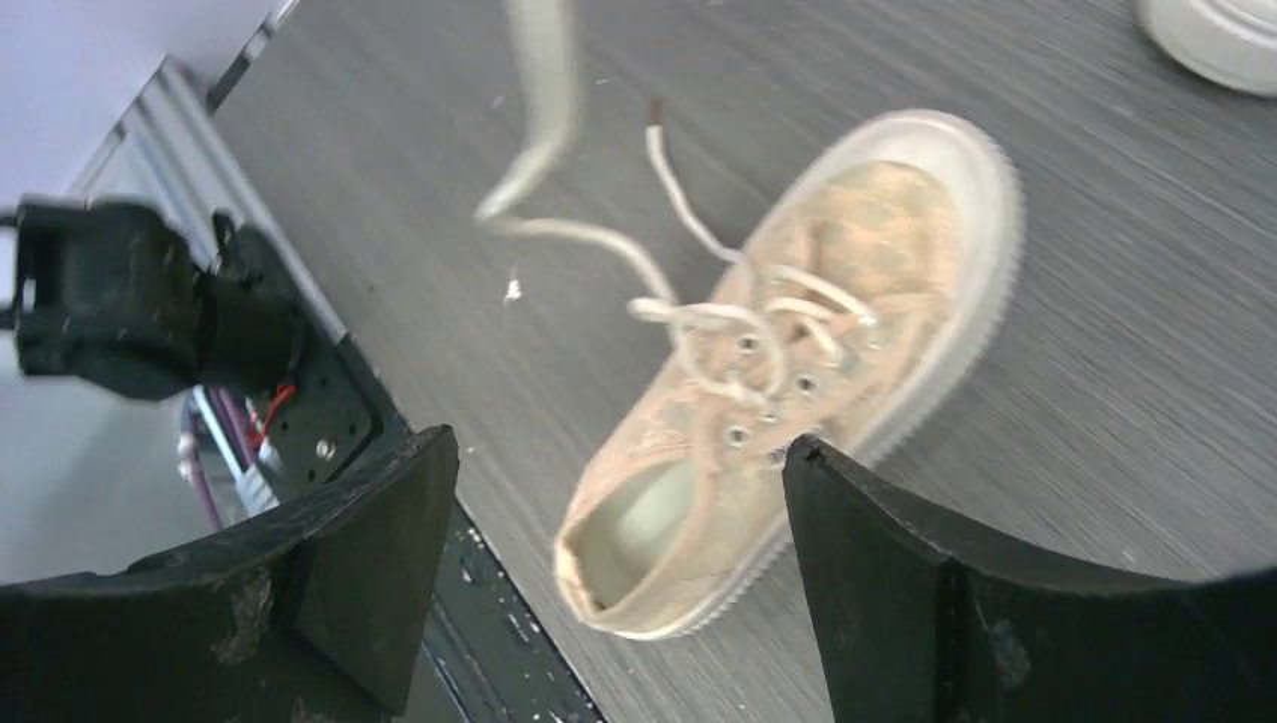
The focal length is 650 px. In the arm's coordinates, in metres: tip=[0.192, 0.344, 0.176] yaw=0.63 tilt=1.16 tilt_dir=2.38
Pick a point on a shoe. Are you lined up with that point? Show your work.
Shoe: at (839, 330)
Spot straight below the gripper: (723, 479)
Offset right in the picture: about 0.044 m
Offset up in the picture: about 0.054 m
Picture right, in the arm's axes = (cos(yaw), sin(yaw)) = (cos(0.63), sin(0.63)) = (0.808, 0.589)
Picture up, in the arm's axes = (-sin(yaw), cos(yaw)) = (-0.589, 0.808)
Move = offset right * picture right + offset up * picture up = 0.044 * (0.808, 0.589) + 0.054 * (-0.589, 0.808) = (0.004, 0.070) m
Target = tip + move = (0.192, 0.344) + (0.004, 0.070) = (0.196, 0.414) m
Length of the move = sqrt(0.004^2 + 0.070^2) = 0.070 m
Lined up (within 0.02 m)? 0.070 >= 0.02, so no
